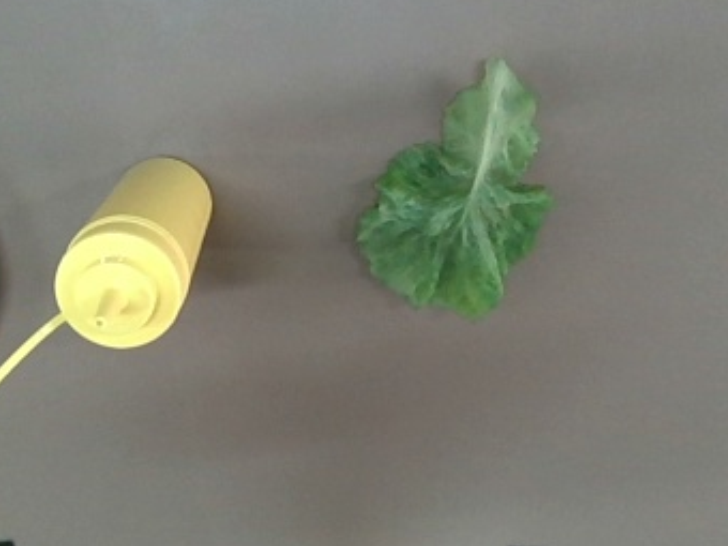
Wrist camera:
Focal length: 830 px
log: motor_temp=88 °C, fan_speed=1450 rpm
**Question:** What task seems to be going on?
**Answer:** It's not clear, but it may be handling food items such as the leaf and the squeeze bottle.

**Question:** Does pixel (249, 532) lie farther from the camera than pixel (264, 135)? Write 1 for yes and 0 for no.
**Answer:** 1

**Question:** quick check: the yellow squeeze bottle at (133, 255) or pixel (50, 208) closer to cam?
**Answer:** The yellow squeeze bottle at (133, 255) is closer to the camera.

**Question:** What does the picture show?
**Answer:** It shows a yellow squeeze bottle and a green lettuce-like leaf on a plain grey-brown surface.

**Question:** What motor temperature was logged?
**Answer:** The logged motor temperature was 88 °C.

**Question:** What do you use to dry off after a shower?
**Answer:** A towel

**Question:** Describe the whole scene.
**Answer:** A yellow squeeze bottle stands on the left of a plain grey-brown surface, with a thin yellow strip extending from its cap to the photo's edge. To the right lies a single green leaf that looks like lettuce. The rest of the surface is mostly empty.

